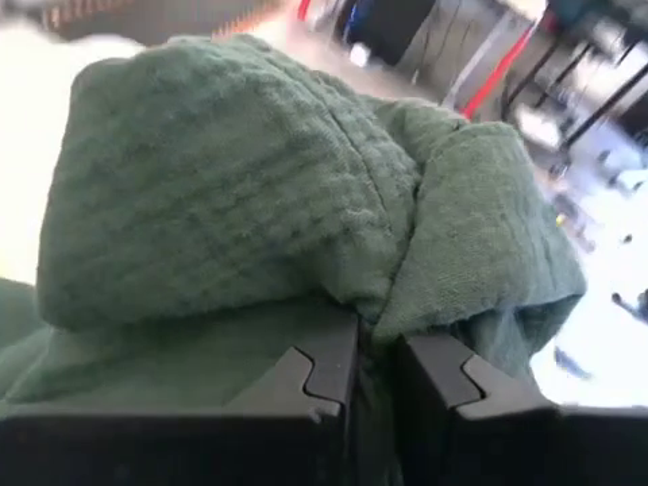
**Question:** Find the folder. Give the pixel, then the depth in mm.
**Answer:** No folder in view, so I can't say.

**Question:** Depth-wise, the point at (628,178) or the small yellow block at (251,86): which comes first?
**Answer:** I can't tell, because I don't see any small yellow block.

**Question:** Does the point at (215,172) sit beyond the 200 millimeters mark from the camera? Write 1 for yes and 0 for no.
**Answer:** 0

**Question:** From the camera, how far is the point at (380,37)? [mm]
**Answer:** 2561 millimeters

